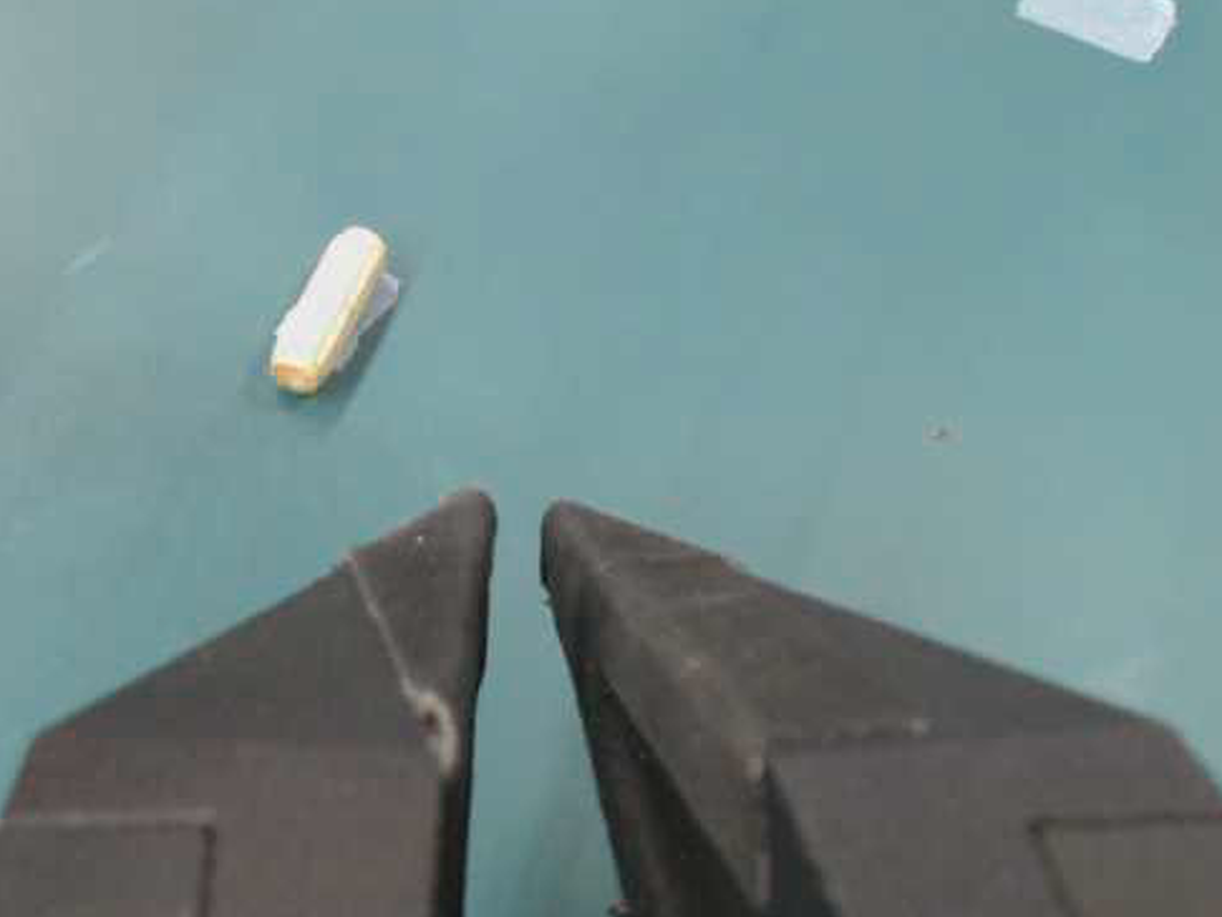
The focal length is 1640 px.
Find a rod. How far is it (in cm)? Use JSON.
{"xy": [331, 306], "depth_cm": 24.6}
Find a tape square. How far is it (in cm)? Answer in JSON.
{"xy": [1094, 3], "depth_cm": 32.7}
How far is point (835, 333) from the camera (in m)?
0.270
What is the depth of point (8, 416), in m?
0.232
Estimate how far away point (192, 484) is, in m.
0.231
